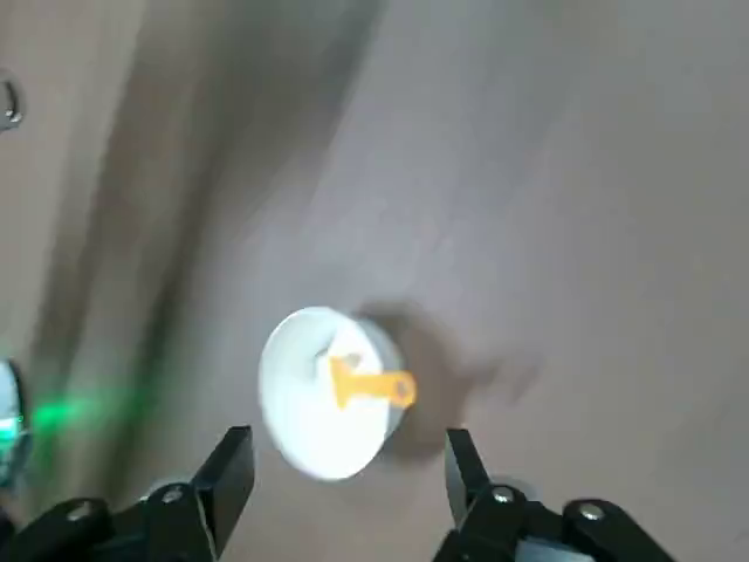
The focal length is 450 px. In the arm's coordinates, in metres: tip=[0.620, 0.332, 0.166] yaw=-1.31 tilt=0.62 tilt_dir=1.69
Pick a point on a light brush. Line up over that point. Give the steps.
Light brush: at (372, 386)
Where the gripper would land: (512, 361)
Error right in the image ~ -0.077 m
Error up in the image ~ -0.019 m
Image right, in the arm's axes = (cos(yaw), sin(yaw)) = (cos(-1.31), sin(-1.31)) = (0.258, -0.966)
Image up, in the arm's axes = (-sin(yaw), cos(yaw)) = (0.966, 0.258)
Move = error right * image right + error up * image up = -0.077 * (0.258, -0.966) + (-0.019) * (0.966, 0.258) = (-0.038, 0.069) m
Target = tip + move = (0.620, 0.332) + (-0.038, 0.069) = (0.582, 0.401) m
Length of the move = sqrt((-0.038)**2 + 0.069**2) = 0.079 m
Lined up to begin with (within 0.02 m)? 0.079 >= 0.02, so no
